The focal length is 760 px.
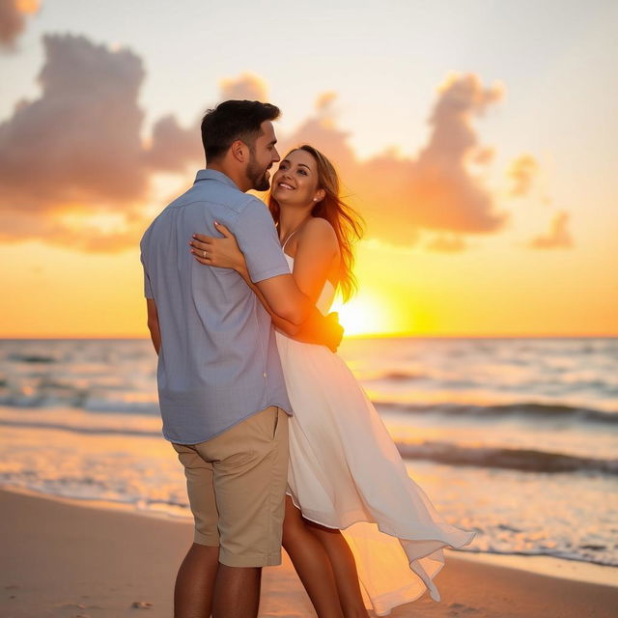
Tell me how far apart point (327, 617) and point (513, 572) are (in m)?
2.41

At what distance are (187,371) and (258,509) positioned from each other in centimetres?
55

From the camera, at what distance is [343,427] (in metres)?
3.27

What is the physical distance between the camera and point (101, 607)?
415 cm

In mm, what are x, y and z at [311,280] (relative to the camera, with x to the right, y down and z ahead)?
(10, -120, 3191)

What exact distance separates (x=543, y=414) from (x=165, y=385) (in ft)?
53.2

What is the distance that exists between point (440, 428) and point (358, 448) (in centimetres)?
1205

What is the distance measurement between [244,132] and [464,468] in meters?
7.91

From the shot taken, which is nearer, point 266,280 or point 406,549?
point 266,280

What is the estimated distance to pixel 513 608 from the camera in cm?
443

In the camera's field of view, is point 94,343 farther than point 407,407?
Yes

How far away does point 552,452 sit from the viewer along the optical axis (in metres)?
11.4

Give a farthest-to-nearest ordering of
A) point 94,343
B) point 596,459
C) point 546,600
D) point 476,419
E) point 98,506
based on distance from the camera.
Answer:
1. point 94,343
2. point 476,419
3. point 596,459
4. point 98,506
5. point 546,600

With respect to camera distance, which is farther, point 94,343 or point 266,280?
point 94,343

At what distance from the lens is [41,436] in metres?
12.3

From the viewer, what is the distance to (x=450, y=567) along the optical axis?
5.16 m

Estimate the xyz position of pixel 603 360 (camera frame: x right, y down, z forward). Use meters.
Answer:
(13.02, 2.28, 33.44)

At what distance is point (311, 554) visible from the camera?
3.14 meters

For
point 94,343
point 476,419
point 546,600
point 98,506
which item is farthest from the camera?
point 94,343

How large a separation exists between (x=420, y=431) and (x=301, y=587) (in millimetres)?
9784

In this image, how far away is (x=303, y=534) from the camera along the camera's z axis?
125 inches

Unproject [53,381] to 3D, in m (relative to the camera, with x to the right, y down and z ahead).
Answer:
(-9.99, 2.85, 29.62)

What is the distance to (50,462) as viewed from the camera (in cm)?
957
